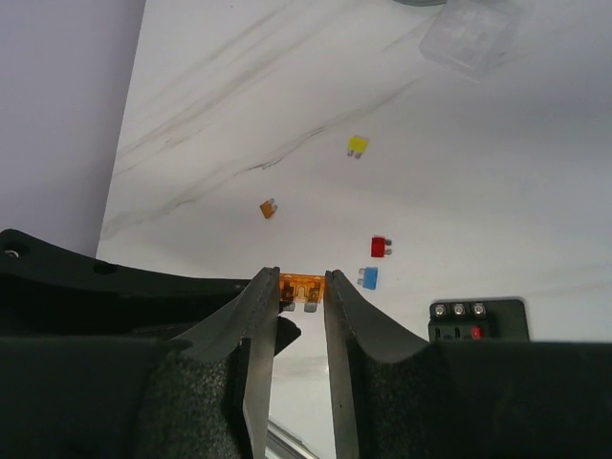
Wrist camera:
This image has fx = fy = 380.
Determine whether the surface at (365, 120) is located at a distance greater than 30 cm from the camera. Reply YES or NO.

YES

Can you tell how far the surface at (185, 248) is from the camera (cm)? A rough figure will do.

~54 cm

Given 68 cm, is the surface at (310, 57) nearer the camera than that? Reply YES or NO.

YES

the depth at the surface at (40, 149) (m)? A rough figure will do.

~0.62 m

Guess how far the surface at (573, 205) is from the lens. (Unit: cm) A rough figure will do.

~27 cm

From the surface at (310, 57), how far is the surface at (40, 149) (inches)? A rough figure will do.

~19 in

